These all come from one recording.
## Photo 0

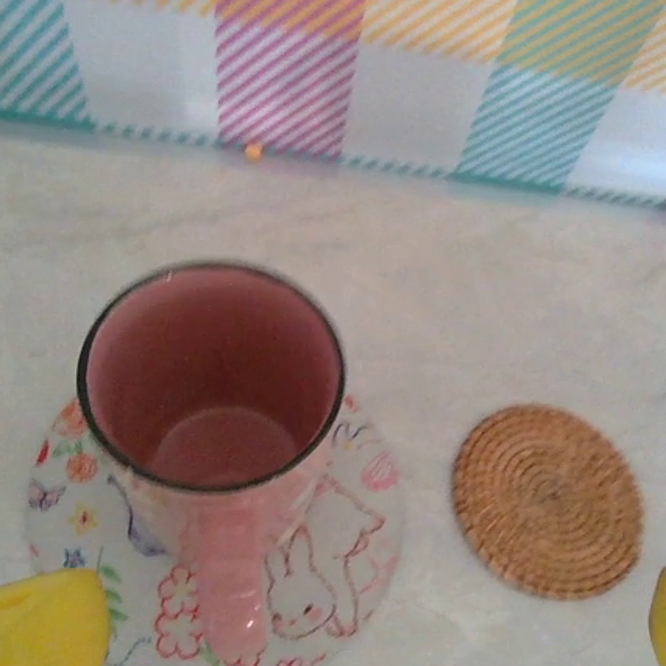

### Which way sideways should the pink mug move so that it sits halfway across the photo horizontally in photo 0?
right

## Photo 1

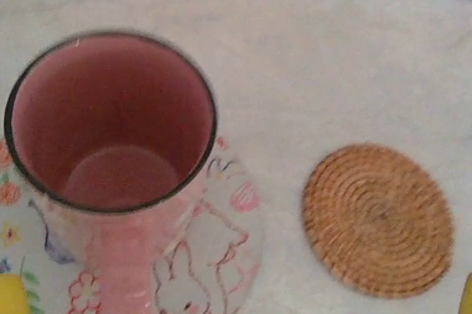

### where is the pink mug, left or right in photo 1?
left

